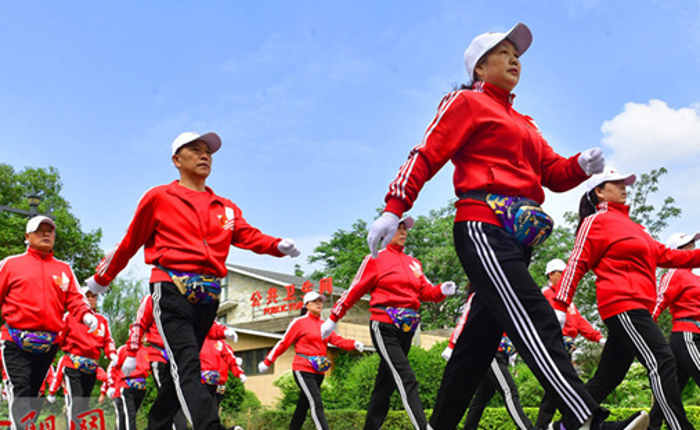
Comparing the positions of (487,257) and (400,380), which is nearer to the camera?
(487,257)

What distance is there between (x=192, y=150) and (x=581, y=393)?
3.60 metres

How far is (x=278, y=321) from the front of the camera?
42381mm

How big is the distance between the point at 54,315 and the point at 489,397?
4.89 meters

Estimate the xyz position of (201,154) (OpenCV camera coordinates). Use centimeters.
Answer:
(-115, -47, 644)

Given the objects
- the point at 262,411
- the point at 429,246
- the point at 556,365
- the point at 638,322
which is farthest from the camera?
the point at 429,246

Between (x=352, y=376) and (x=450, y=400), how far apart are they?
18.3 m

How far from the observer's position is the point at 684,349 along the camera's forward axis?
8345 millimetres

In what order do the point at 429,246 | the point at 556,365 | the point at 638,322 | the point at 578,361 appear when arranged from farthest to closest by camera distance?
the point at 429,246 > the point at 578,361 > the point at 638,322 > the point at 556,365

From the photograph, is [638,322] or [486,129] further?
[638,322]

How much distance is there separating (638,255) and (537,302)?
9.31ft

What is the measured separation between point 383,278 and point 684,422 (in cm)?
320

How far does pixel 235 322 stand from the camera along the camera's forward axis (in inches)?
1815

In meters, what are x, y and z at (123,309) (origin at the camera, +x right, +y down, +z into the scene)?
(-10.49, 4.37, 38.52)

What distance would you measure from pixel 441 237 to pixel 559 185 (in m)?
44.1

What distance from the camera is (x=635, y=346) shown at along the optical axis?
651 centimetres

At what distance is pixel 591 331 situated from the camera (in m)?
11.1

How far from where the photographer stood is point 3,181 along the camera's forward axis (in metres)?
43.6

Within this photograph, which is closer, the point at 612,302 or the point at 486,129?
the point at 486,129

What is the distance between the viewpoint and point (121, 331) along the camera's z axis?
37.2m

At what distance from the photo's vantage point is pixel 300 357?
37.1 ft

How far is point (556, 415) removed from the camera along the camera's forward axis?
17.5m

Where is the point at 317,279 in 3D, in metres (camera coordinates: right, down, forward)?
(-2.06, 4.13, 52.42)
